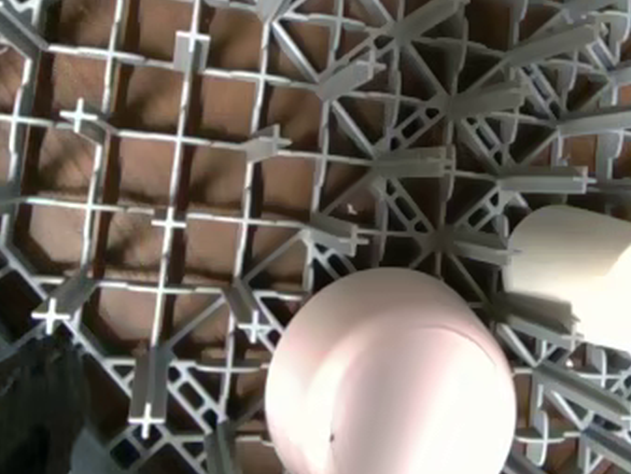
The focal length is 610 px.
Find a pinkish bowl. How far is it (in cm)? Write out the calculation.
Location: (387, 372)
Opposite edges: (267, 376), (512, 376)
Size in pixels = 512 − 267 = 245 px
True size ≈ 11.1 cm
Distance from the camera = focal length × true size ÷ size in pixels = 610 × 11.1 ÷ 245 = 27.6 cm
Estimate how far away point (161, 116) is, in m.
0.323
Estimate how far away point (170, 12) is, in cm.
32.6
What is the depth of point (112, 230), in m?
0.315
